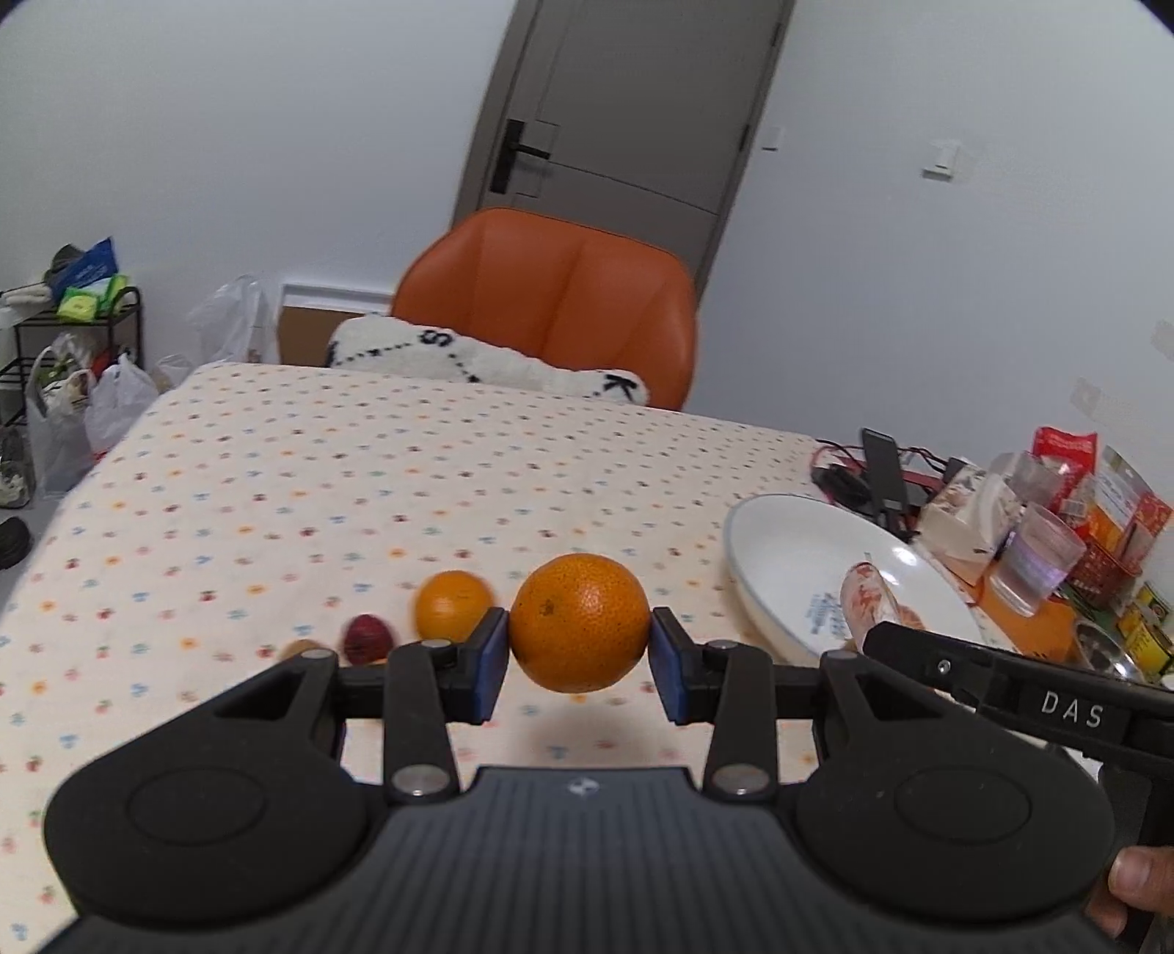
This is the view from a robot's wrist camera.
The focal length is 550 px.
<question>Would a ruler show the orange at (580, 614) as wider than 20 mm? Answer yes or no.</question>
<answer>Yes.</answer>
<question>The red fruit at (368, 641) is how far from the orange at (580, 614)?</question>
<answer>114 mm.</answer>
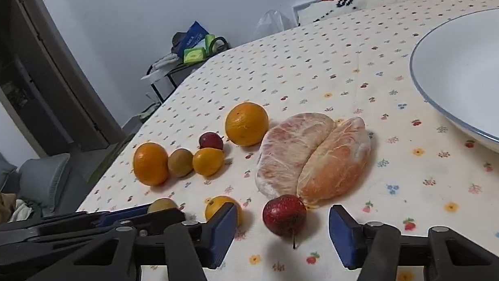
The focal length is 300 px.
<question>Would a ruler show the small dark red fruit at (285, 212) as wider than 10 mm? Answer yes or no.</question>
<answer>Yes.</answer>
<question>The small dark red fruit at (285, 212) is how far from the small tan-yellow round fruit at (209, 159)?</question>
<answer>111 mm.</answer>
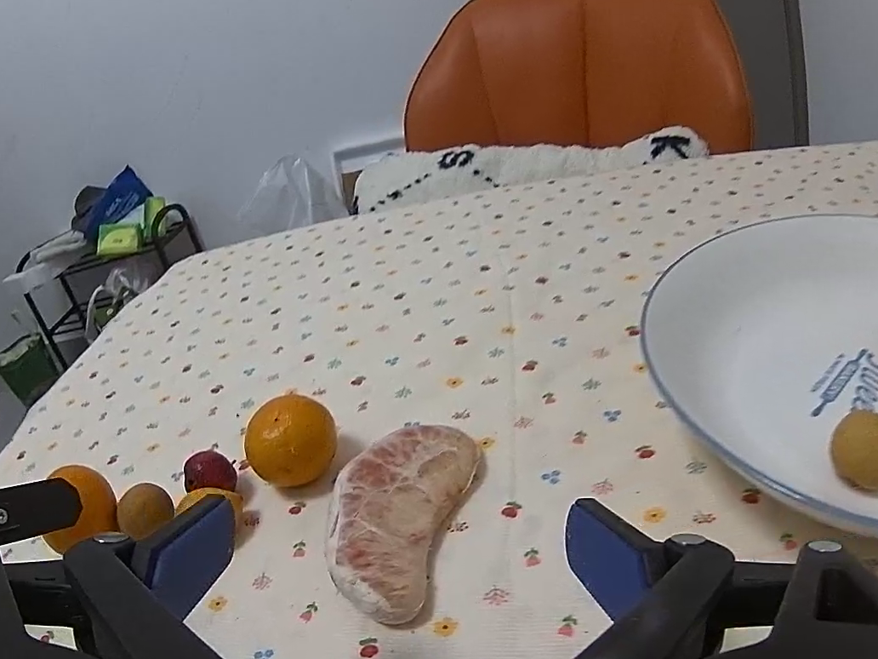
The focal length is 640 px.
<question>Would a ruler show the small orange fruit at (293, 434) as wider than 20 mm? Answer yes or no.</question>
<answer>Yes.</answer>
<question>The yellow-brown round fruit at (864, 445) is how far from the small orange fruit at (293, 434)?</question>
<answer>212 mm.</answer>
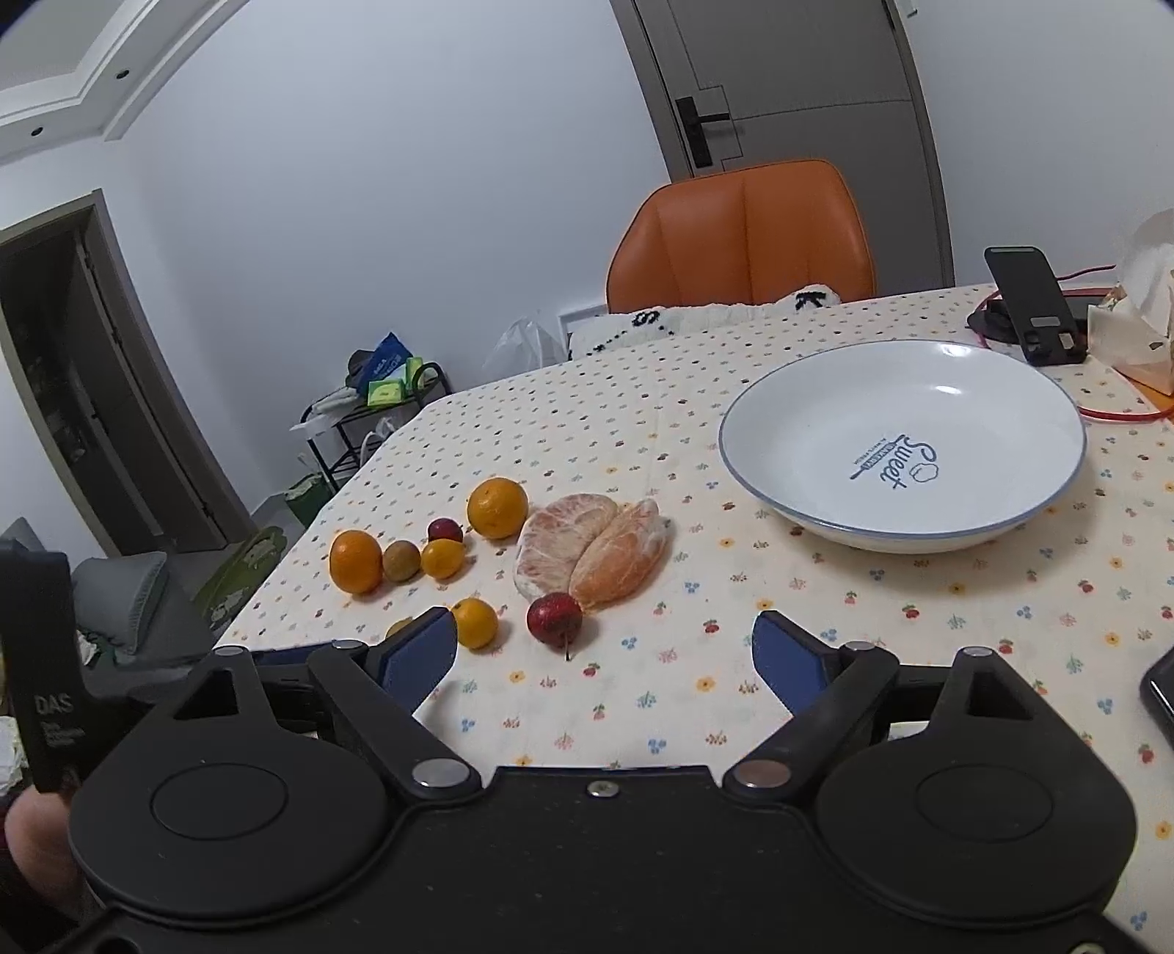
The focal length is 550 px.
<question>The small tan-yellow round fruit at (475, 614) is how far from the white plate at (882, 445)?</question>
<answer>247 mm.</answer>
